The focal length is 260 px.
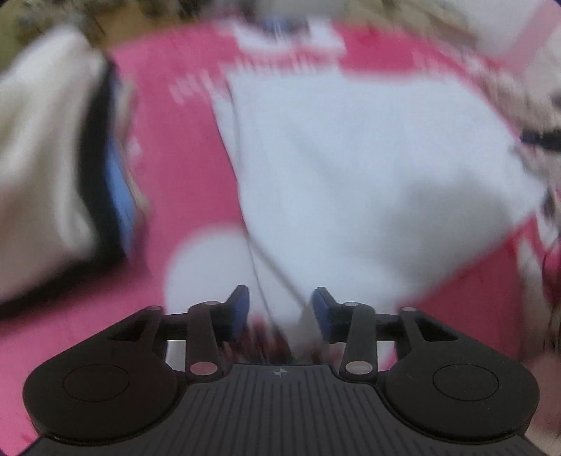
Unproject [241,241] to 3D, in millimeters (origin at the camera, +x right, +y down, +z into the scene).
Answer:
(-34, 10, 217)

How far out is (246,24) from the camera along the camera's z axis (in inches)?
14.42

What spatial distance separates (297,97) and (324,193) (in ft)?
0.468

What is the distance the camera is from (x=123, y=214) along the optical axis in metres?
0.168

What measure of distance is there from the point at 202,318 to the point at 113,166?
0.549 feet

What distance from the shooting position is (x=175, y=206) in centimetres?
22.3

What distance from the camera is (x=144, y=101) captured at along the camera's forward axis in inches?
10.36

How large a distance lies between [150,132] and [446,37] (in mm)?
1112

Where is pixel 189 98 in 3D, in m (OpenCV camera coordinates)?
(-0.110, -0.157, 0.271)

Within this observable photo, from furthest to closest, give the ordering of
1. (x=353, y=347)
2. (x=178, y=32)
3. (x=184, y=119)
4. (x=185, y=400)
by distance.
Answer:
(x=178, y=32)
(x=184, y=119)
(x=353, y=347)
(x=185, y=400)

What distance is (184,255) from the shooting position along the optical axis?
0.207 metres

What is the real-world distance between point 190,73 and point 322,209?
0.256 m

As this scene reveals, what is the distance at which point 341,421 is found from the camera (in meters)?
0.043

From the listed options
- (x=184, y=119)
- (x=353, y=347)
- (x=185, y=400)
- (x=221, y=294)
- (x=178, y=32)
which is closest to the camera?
(x=185, y=400)

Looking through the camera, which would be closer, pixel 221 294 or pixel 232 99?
pixel 221 294

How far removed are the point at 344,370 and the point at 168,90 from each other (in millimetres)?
340

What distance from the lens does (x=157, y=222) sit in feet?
0.704

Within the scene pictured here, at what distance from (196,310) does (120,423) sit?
5.7 centimetres

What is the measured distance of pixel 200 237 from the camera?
21.5cm

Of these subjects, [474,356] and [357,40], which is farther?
[357,40]

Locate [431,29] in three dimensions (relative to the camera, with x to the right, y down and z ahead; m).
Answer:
(0.574, -0.767, 0.652)

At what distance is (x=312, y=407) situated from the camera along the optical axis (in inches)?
1.91

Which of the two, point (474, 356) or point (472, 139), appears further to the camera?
point (472, 139)
